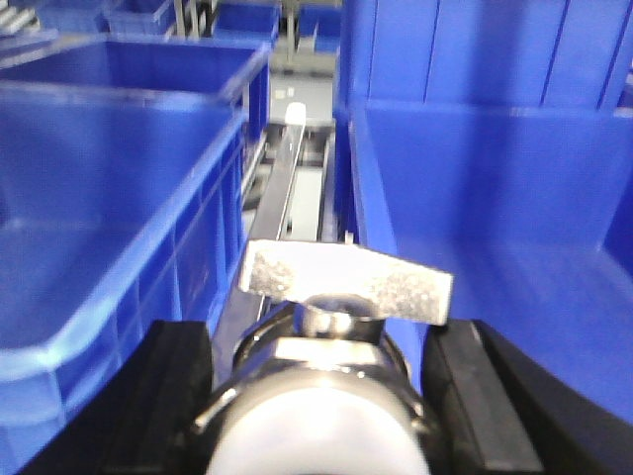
The z-distance from the camera to the point at (45, 306) is 483 mm.
Of the valve at (318, 412) and the blue box at (495, 229), the shallower in depth is the valve.
In camera coordinates, the point at (373, 21) has a depth of 534 mm.
Given the point at (163, 450) and the point at (254, 153), the farther one from the lens is the point at (254, 153).
